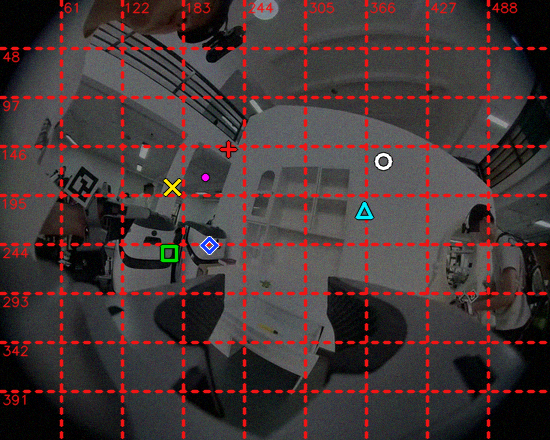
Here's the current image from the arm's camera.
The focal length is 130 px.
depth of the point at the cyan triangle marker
approximately 1.08 m
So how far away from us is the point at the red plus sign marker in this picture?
approximately 2.33 m
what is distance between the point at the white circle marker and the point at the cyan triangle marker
approximately 0.61 m
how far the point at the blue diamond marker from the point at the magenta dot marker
approximately 3.40 m
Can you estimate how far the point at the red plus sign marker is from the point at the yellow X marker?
approximately 1.30 m
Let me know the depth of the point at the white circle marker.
approximately 1.06 m
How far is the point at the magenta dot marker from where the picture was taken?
approximately 4.01 m
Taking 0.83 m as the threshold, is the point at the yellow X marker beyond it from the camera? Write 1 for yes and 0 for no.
1
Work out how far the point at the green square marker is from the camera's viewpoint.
approximately 1.08 m
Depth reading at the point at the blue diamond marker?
approximately 1.47 m
